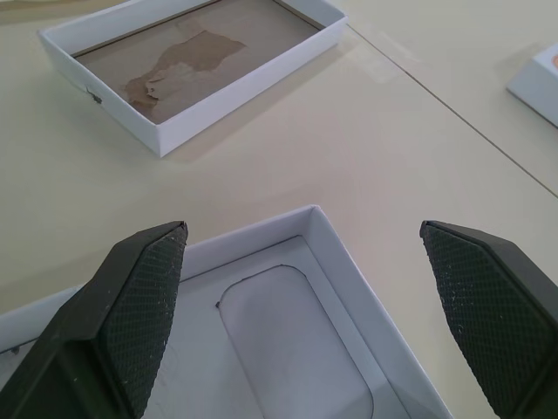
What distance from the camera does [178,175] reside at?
0.589ft

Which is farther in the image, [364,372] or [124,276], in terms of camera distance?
[364,372]

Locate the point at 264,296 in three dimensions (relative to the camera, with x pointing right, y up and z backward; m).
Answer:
(-0.004, -0.039, -0.152)

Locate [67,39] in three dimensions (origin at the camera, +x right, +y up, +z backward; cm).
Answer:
(-12.8, 10.5, -21.1)

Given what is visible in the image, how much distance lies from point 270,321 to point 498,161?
195mm

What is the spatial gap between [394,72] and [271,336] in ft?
0.74

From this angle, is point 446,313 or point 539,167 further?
point 539,167

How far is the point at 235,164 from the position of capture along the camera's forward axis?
0.624 feet

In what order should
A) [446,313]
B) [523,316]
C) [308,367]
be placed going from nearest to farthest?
[523,316], [446,313], [308,367]

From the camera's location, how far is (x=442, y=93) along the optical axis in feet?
0.87

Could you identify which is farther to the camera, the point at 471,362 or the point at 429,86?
the point at 429,86

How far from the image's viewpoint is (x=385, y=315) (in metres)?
0.14

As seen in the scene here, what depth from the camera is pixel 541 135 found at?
0.26 meters

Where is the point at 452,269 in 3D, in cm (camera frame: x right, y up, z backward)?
(4.5, -1.5, -8.5)

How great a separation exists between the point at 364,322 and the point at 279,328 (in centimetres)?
3.6

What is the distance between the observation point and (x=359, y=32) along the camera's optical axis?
0.29 meters

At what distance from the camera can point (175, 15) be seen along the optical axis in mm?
256

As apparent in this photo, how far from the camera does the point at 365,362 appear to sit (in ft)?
0.47

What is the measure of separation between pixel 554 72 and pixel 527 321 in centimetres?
27.9

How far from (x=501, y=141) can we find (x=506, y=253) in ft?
0.71

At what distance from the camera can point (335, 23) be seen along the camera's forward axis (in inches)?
10.59

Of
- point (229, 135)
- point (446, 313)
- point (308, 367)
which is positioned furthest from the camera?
point (229, 135)

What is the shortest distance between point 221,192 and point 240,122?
0.172ft
